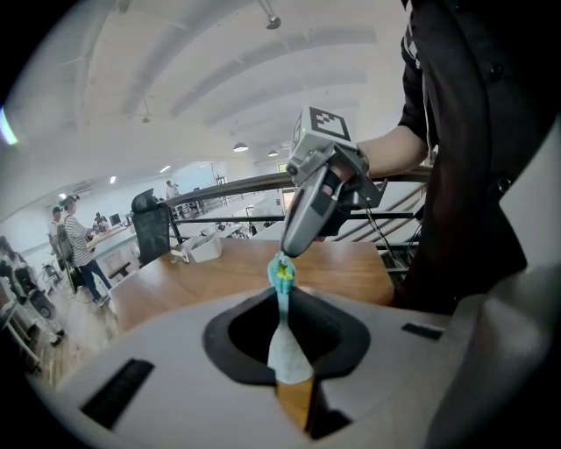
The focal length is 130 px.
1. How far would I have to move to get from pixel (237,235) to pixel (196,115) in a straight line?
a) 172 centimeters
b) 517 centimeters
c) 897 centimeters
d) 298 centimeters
b) 517 centimeters
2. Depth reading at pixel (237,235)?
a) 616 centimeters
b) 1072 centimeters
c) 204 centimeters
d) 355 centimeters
a) 616 centimeters
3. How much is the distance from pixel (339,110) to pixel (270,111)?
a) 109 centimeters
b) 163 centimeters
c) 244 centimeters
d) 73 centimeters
c) 244 centimeters
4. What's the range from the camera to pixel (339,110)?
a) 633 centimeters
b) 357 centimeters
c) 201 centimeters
b) 357 centimeters
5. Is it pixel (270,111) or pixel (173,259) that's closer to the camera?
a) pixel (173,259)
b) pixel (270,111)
a) pixel (173,259)
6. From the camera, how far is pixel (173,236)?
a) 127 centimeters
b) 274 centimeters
a) 127 centimeters
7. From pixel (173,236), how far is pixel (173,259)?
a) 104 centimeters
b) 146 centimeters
a) 104 centimeters
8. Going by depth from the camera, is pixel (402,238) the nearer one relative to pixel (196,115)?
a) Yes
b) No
a) Yes
